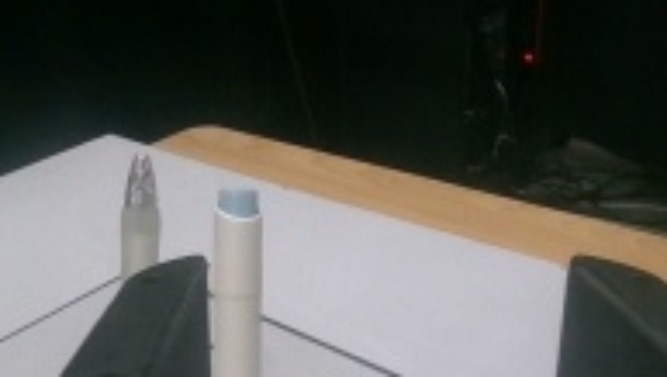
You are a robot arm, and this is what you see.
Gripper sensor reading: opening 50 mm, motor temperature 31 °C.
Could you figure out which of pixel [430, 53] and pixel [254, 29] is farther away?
Pixel [430, 53].
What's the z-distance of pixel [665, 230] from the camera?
1.79 m.
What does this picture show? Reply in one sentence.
Two dark gripper fingers reach over a white surface where a pale cylinder with a bluish top and another upright object with a metallic tip are standing.
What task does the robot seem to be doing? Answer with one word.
Grasping
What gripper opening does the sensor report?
50 mm
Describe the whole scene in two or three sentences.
A white surface with thin dark lines lies on a table with a light wood edge, and two upright, slim objects stand on the left side. Dark gripper fingers come in from the lower left and right. The background is very dark, with a small red light and what look like tangled cables on the right.
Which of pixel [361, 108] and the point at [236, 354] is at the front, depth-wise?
The point at [236, 354].
